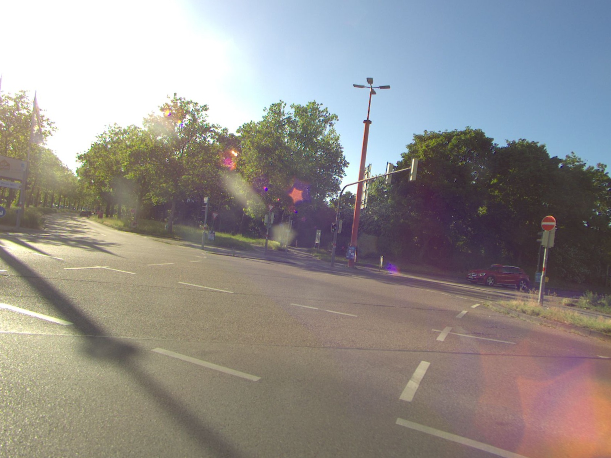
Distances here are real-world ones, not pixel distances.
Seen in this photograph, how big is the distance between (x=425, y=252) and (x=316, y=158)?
1760 centimetres

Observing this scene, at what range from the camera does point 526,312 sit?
10.4 meters

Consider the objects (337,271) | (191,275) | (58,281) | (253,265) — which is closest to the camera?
(58,281)

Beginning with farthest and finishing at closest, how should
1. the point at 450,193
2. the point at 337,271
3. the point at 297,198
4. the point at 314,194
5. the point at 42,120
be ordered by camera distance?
the point at 314,194 > the point at 297,198 > the point at 42,120 > the point at 450,193 > the point at 337,271

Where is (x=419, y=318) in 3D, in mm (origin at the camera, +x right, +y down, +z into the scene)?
(2533, 1910, 8217)

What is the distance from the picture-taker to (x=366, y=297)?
410 inches

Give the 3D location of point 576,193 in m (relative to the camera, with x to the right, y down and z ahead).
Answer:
(23.67, -2.99, 31.65)

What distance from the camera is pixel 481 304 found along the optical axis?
1259cm

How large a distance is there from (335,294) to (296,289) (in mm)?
1097

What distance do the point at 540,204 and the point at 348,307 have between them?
3075 centimetres

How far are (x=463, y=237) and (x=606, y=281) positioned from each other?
15.5 m

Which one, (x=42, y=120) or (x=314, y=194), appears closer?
(x=42, y=120)

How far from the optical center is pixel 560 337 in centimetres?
780

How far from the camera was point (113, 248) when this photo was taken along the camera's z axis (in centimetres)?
1742

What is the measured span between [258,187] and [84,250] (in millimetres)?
29383

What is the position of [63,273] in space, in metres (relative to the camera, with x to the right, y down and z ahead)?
(-5.22, 0.92, 8.43)

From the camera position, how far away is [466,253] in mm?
38307

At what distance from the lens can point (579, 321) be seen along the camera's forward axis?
8.95 meters

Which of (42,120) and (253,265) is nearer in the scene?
(253,265)

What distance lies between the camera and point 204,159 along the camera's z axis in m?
41.1

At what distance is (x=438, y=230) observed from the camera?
33.3 meters

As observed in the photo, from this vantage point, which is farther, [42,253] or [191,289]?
[42,253]

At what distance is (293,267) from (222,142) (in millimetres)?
39587
